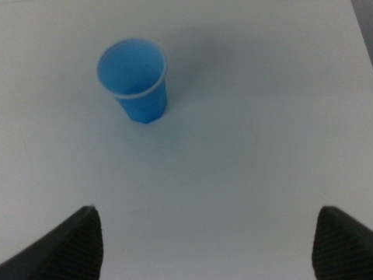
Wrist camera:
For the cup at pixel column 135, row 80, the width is 0.085 m.
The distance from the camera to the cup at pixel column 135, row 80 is 0.385 m.
